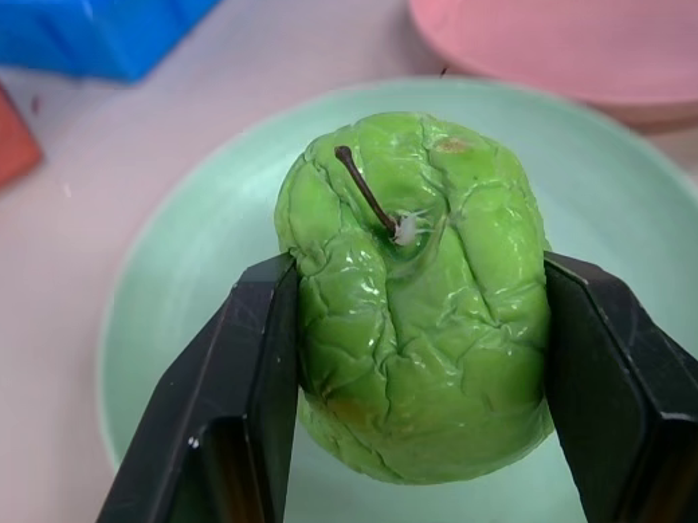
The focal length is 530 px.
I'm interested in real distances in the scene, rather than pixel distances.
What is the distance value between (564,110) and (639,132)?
0.04m

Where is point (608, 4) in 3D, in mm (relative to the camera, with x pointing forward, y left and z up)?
(266, -136, 135)

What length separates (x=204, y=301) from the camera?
7.53 inches

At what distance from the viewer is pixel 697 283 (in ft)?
0.51

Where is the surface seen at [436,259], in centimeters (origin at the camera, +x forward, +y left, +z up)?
(8.4, -1.4, 0.0)

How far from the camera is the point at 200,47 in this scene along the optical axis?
0.32 metres

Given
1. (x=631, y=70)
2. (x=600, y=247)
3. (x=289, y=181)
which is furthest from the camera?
(x=631, y=70)

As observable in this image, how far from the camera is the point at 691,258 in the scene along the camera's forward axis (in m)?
0.16

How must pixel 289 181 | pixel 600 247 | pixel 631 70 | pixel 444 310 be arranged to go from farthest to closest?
pixel 631 70 → pixel 600 247 → pixel 289 181 → pixel 444 310

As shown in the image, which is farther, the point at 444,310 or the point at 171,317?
the point at 171,317

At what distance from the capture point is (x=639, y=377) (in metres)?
0.06

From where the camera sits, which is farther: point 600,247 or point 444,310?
point 600,247

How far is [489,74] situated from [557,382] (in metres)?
0.18

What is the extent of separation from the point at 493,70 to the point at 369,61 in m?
0.07

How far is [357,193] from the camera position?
0.09m

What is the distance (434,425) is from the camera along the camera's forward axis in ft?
0.27

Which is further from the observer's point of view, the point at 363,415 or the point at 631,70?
the point at 631,70

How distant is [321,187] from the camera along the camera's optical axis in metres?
0.10

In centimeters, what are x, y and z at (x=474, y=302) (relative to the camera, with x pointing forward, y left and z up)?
(8.1, -1.9, -0.6)

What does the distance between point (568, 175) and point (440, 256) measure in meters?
0.13

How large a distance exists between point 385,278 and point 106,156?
0.24 metres

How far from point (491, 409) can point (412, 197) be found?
0.04 metres

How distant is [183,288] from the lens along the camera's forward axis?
0.19 m
